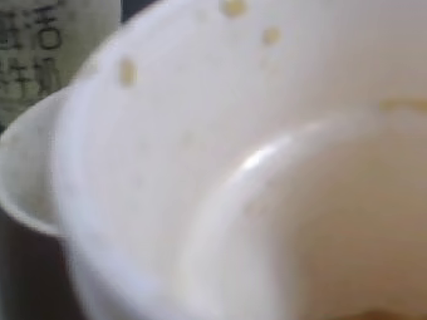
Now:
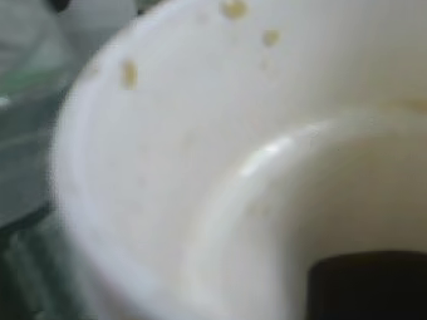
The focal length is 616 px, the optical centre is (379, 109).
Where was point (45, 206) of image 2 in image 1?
out of view
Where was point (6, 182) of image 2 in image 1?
out of view
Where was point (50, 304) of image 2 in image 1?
out of view
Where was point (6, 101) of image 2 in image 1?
out of view
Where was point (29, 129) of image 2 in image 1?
out of view
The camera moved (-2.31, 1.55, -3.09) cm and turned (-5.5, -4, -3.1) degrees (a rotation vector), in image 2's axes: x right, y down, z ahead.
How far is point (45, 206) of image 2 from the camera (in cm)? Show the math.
Match in image 1: out of view, so can't triangulate
Estimated depth: about 14.4 cm
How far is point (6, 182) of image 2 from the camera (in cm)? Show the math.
Match in image 1: out of view, so can't triangulate
Estimated depth: about 13.5 cm
